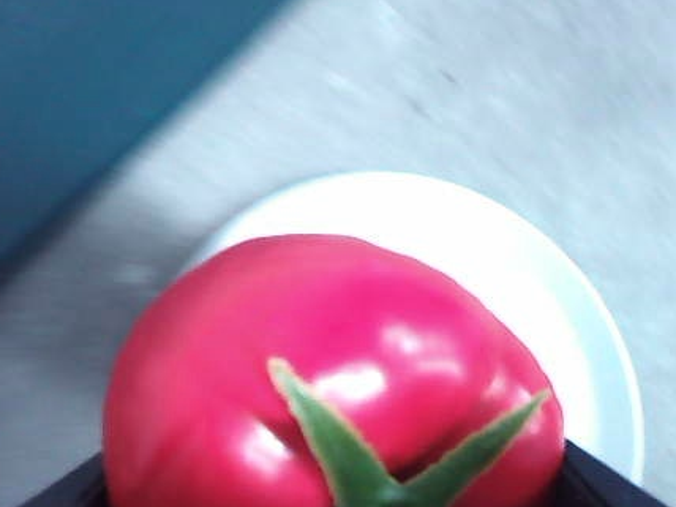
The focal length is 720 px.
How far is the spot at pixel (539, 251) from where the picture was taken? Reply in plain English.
Seen from the camera, the spot at pixel (539, 251) lies at a depth of 29.7 cm.
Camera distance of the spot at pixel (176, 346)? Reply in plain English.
The spot at pixel (176, 346) is at a depth of 10.2 cm.
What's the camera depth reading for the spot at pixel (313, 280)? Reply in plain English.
The distance from the camera to the spot at pixel (313, 280) is 10.6 cm.
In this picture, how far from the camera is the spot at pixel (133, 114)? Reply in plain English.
The spot at pixel (133, 114) is at a depth of 30.0 cm.
